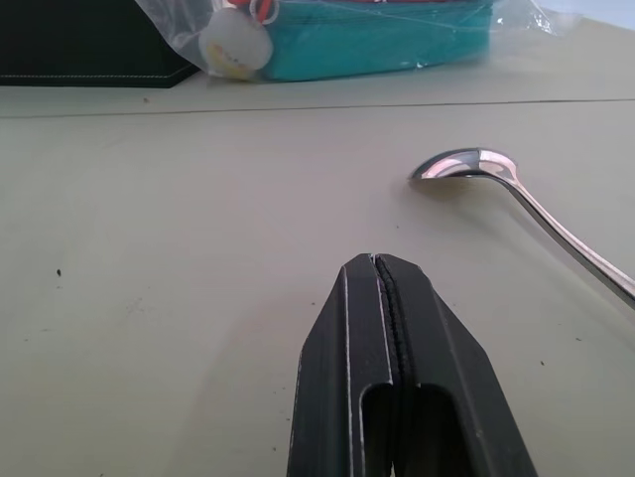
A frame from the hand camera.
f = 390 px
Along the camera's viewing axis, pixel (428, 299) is 7.1 cm out.
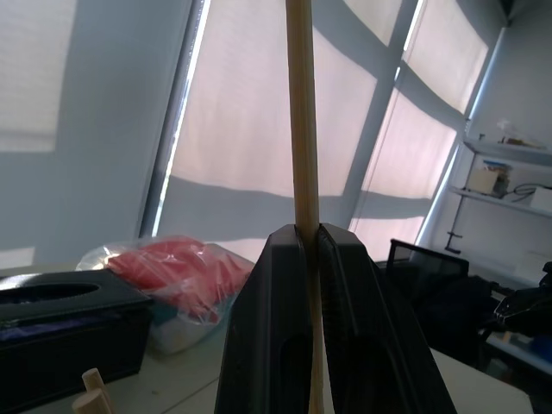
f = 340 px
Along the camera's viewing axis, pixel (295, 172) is 9.7 cm out.
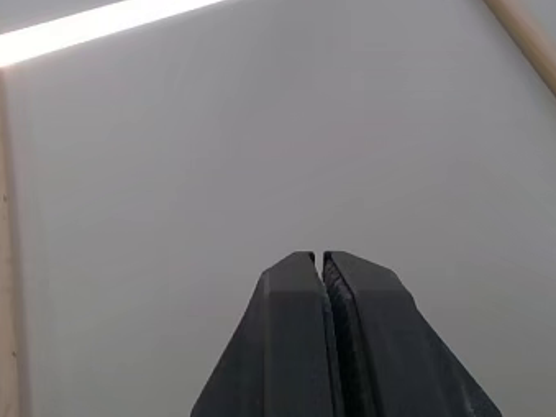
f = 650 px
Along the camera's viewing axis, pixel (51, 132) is 19.3 cm out.
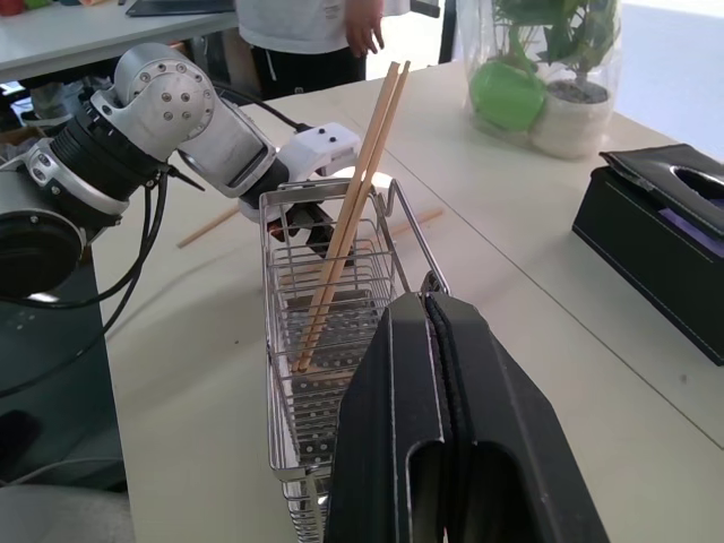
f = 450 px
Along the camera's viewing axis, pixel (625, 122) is 71.7 cm out.
